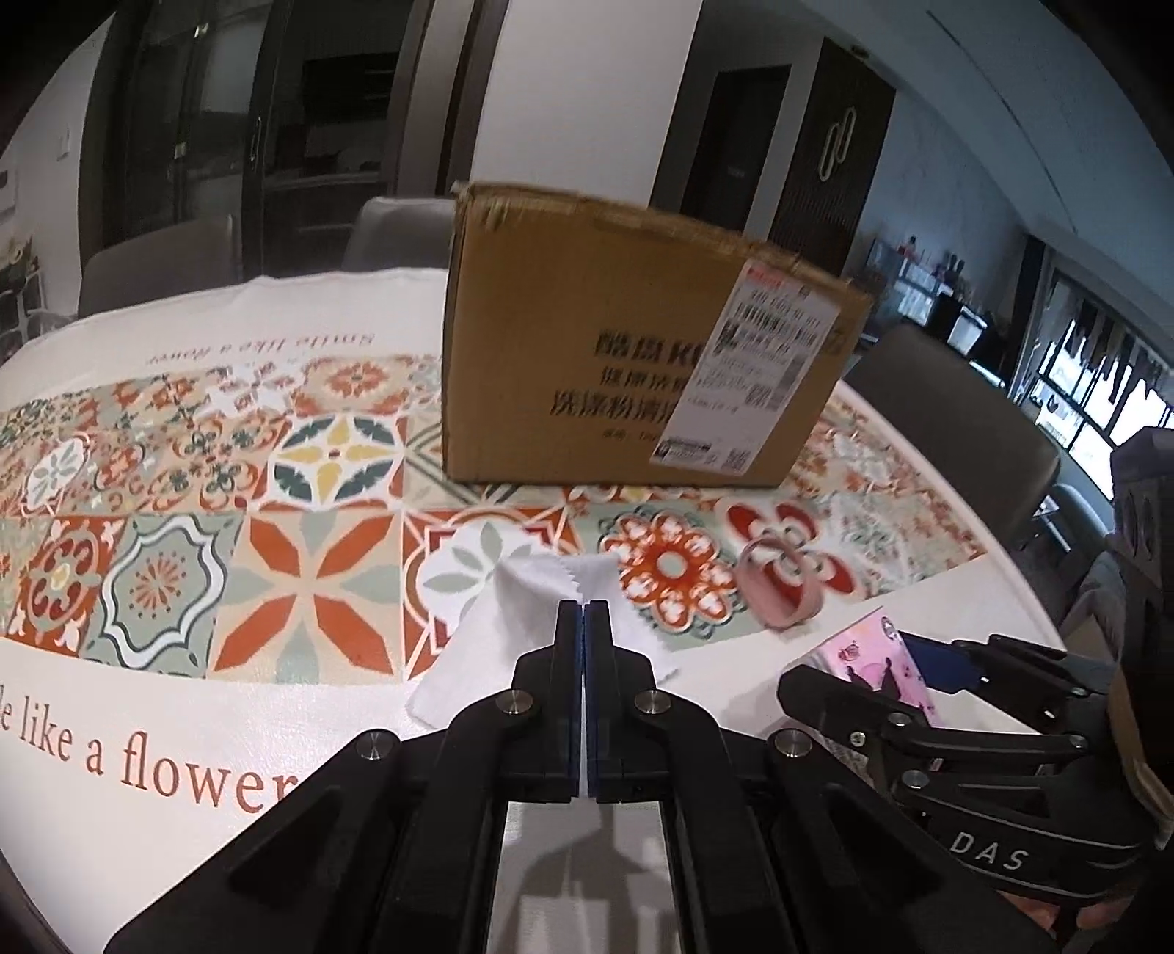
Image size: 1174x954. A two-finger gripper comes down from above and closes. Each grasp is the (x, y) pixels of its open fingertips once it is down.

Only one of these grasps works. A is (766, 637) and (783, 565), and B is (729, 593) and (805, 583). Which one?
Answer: B

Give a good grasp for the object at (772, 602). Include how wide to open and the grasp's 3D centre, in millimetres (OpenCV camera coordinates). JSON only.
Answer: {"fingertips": [[732, 587], [795, 577]], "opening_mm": 46, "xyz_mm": [98, 44, 224]}

